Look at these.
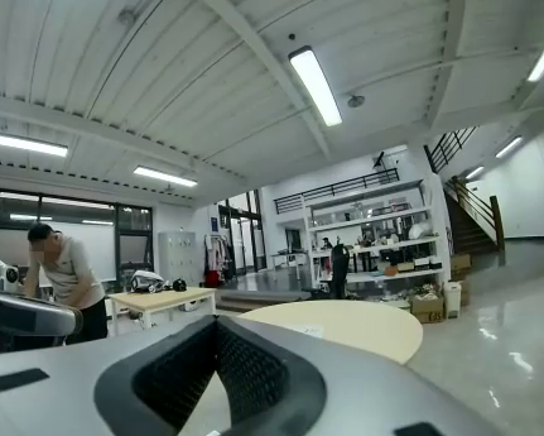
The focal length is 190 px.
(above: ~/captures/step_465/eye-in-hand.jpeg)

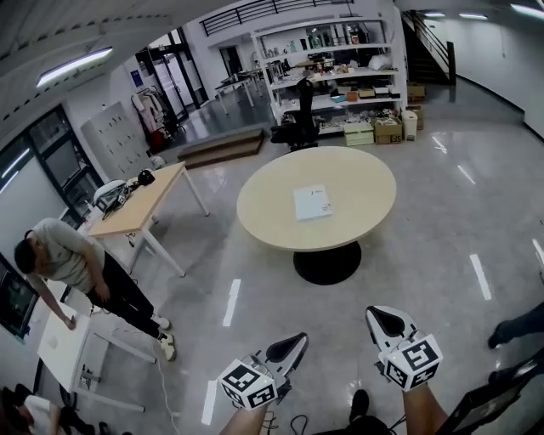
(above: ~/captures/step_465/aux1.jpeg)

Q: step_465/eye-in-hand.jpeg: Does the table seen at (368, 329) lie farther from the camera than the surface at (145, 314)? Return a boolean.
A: false
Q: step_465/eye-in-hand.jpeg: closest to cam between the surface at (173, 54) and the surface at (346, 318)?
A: Comparing how far the surface at (173, 54) and the surface at (346, 318) are from the camera, the nearer is the surface at (346, 318).
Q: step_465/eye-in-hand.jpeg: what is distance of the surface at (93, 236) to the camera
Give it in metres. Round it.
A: The camera is separated from the surface at (93, 236) by 2.8 meters.
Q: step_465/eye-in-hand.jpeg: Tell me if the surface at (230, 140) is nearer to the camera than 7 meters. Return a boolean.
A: true
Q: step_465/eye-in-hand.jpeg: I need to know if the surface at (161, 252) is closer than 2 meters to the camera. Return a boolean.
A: false
